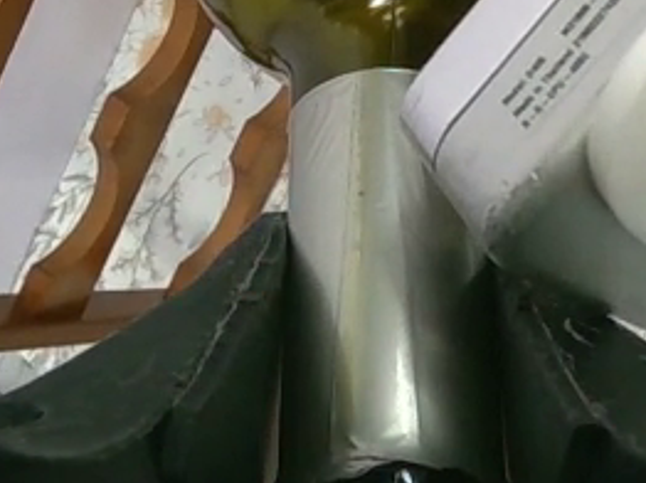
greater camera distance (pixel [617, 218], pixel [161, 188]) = Pixel [161, 188]
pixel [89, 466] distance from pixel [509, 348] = 2.6in
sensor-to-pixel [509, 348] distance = 4.5in
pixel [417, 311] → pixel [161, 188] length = 22.0in
